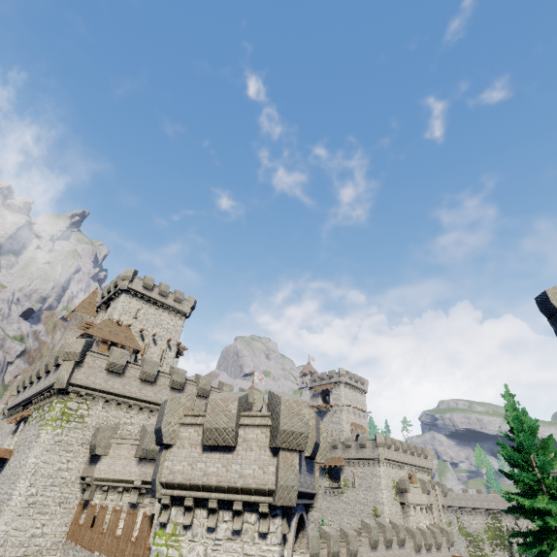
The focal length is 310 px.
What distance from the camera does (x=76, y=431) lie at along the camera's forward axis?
2405 centimetres

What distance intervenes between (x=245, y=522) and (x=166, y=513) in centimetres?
322

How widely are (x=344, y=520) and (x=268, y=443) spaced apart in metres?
55.2

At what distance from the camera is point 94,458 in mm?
23089

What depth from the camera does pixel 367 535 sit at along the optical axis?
109ft

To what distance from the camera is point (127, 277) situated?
43596mm

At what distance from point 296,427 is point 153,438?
51.6 ft

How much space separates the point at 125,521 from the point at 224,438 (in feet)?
34.4

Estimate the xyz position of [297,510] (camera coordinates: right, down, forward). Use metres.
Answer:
(0.76, 9.42, 12.74)

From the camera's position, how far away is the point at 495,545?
64471 millimetres

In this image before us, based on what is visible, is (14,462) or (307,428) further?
(14,462)

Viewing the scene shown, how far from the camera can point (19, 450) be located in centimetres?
2478

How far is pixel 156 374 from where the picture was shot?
95.5 ft

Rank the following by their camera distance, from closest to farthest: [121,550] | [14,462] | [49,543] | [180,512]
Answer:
[180,512] < [121,550] < [49,543] < [14,462]

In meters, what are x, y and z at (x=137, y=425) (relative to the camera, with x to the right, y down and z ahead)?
(-12.23, 12.80, 27.21)

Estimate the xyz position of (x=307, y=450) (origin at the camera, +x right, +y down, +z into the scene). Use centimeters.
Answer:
(126, 768, 1393)

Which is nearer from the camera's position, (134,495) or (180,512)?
(180,512)

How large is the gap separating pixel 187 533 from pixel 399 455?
5714 cm

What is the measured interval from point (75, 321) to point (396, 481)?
5980 cm

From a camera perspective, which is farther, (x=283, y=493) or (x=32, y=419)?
(x=32, y=419)

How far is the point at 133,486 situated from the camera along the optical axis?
2162 centimetres

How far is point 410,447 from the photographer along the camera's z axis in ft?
199

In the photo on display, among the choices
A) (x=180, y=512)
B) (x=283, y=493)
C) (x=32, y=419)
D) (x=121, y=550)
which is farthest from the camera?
(x=32, y=419)
